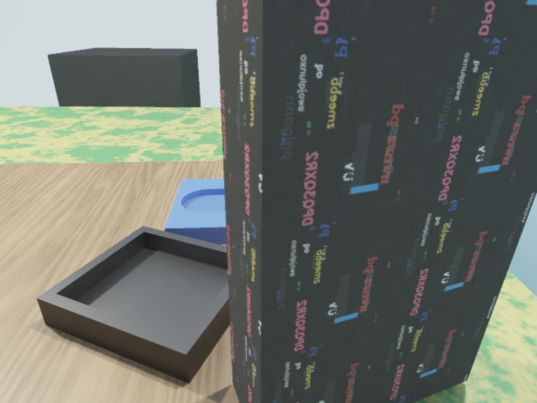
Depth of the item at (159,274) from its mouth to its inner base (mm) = 14
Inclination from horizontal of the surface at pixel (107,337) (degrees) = 90
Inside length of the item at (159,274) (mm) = 88
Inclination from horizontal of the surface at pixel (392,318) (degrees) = 90
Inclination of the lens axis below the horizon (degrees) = 26
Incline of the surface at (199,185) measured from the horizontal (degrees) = 0
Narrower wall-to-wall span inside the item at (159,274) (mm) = 78
